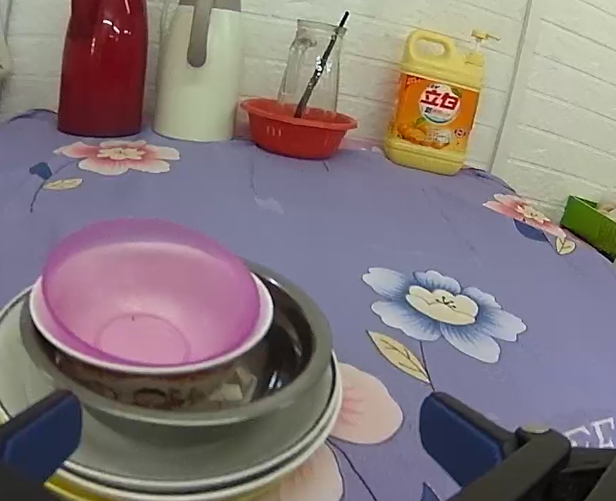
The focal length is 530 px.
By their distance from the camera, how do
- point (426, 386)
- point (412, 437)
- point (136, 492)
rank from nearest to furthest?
point (136, 492), point (412, 437), point (426, 386)

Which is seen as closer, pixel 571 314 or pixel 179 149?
pixel 571 314

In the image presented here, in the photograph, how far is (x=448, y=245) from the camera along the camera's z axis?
1.869 ft

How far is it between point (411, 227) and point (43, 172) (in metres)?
0.42

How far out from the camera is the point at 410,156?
0.88 metres

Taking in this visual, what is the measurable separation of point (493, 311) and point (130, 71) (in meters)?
0.61

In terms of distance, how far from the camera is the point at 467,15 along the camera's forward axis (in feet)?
2.93

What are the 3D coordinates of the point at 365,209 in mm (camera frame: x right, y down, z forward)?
(69, -49, 624)

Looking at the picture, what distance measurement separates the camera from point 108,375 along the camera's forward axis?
186 millimetres

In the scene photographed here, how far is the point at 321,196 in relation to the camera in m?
0.64

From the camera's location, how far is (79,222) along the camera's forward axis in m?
0.44

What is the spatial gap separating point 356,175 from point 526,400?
0.49m

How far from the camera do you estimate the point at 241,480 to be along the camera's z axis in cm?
18.6

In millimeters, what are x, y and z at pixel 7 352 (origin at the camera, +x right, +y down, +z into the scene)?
(-140, 47, 213)

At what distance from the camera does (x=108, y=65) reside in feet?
2.29

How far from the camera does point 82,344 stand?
0.19 metres

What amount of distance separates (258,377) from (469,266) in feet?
1.21

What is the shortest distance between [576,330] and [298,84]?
54.0cm

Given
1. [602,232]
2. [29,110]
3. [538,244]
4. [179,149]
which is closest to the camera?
[538,244]

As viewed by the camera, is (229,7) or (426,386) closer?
(426,386)

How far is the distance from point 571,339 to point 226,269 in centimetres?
32.8

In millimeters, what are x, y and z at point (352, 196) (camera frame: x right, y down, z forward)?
(57, -69, 663)

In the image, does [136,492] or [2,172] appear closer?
[136,492]
